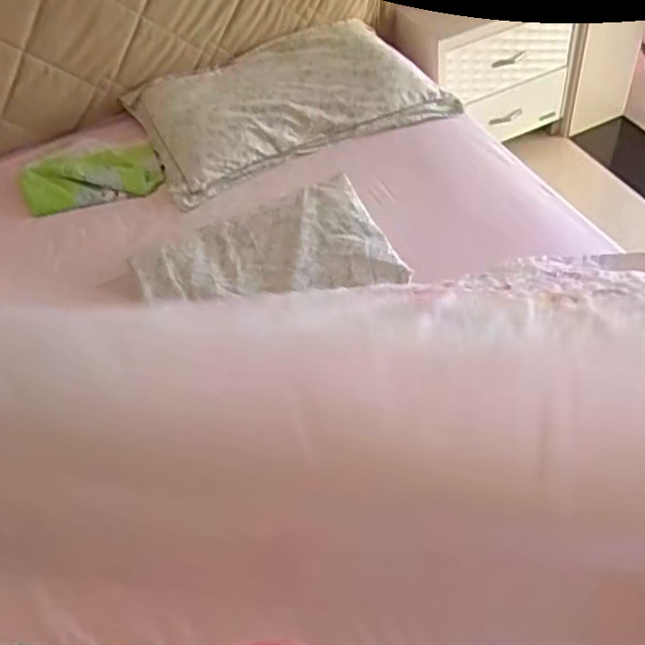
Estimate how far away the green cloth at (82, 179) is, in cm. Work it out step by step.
Edges: (20, 190), (158, 162)
True span ≈ 35.1 cm
Span in pixels = √((158 - 20)² + (190 - 162)²) = 141 px
Focal length ≈ 620 px
Depth = focal length · true span / span in pixels = 620 · 35.1 / 141 = 154.3 cm
